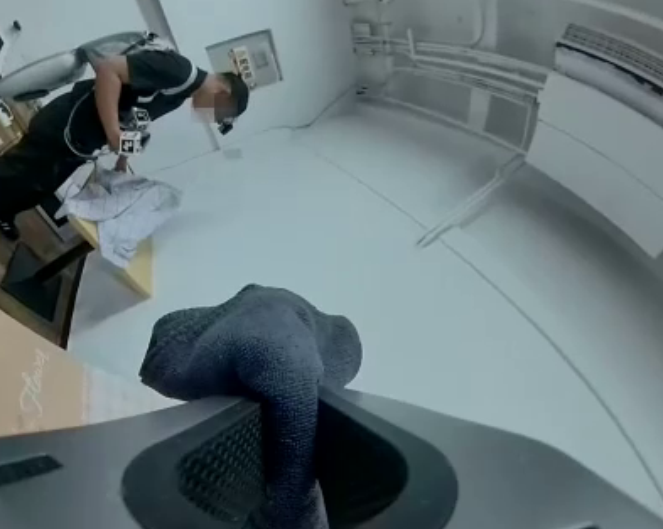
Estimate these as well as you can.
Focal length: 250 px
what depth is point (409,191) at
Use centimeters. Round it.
Close to 150 centimeters.
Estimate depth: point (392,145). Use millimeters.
1888 millimeters.
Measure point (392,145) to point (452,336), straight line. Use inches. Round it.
60 inches or so.
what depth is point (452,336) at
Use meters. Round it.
The depth is 0.92 meters.
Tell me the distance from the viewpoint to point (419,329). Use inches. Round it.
I'd say 38 inches.
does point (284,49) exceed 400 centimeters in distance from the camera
nope
